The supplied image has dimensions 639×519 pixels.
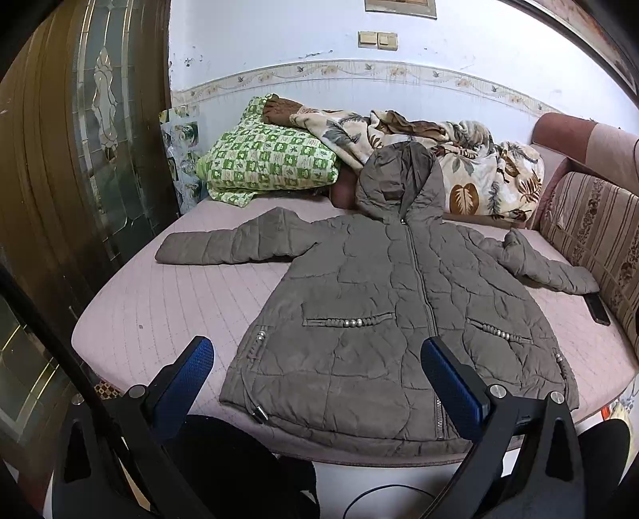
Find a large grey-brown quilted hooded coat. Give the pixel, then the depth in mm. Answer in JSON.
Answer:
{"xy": [375, 303], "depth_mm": 385}

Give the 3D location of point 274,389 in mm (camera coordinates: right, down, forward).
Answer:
(-53, 146, 266)

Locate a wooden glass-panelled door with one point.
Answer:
[80,160]

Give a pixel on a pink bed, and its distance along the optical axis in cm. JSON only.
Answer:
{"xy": [160, 310], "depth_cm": 40.3}

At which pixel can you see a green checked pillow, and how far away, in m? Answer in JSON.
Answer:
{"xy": [270, 160], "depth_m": 0.740}

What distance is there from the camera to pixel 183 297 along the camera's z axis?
1.436ft

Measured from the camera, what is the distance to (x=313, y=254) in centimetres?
50.5

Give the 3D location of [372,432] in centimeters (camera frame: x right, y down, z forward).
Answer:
(5.9, 18.1, 22.0)

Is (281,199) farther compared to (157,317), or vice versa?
(281,199)

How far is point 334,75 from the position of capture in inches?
32.74

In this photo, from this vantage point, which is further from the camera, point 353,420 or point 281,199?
point 281,199

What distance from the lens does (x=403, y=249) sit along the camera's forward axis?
0.539 metres

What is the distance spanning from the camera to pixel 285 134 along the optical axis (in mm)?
750

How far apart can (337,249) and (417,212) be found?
0.989ft

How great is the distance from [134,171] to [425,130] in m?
1.239

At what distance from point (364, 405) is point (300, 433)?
0.080 metres

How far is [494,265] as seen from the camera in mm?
456

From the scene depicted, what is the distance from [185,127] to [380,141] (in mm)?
855

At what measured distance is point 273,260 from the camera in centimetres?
54.3

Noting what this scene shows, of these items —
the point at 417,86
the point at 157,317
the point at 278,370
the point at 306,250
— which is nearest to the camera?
the point at 278,370

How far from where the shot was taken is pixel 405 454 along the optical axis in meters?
0.214

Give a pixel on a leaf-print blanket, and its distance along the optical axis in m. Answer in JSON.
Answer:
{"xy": [459, 160], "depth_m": 0.724}
